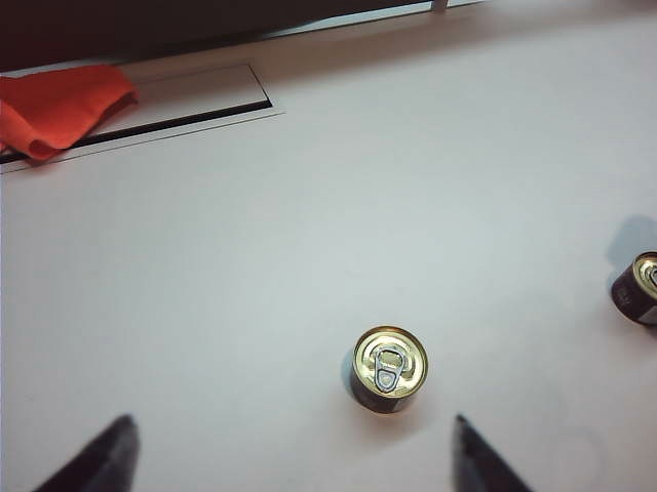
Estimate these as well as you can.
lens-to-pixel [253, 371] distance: 36 centimeters
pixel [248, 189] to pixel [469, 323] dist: 25 centimeters
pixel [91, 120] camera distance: 50 centimeters
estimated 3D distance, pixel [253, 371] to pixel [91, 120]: 34 centimeters
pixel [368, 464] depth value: 33 centimeters
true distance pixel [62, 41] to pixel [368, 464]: 55 centimeters
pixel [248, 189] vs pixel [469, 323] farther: pixel [248, 189]
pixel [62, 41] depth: 53 centimeters
